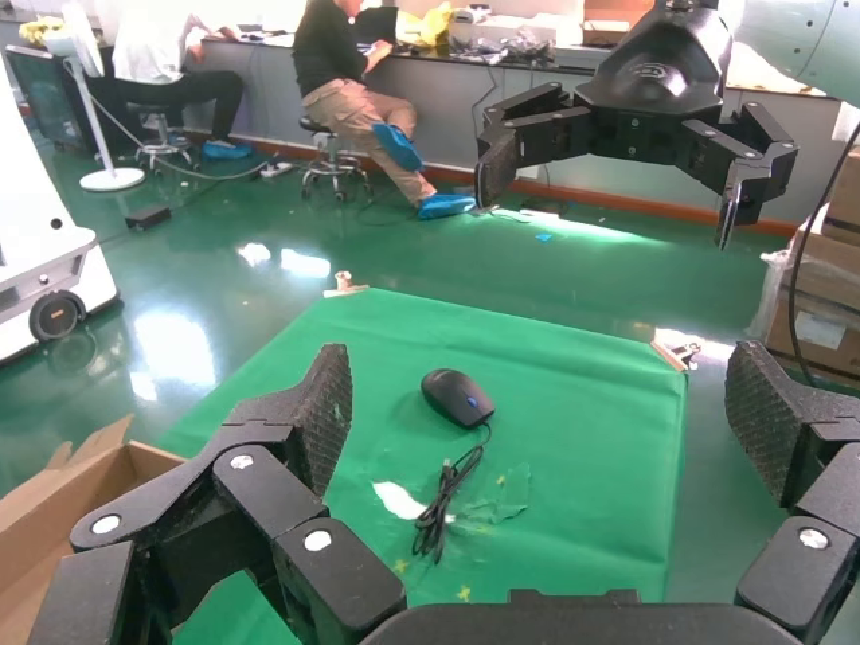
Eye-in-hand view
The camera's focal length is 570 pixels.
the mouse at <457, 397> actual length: 3 inches
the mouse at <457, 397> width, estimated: 2 inches
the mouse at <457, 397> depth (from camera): 26 inches
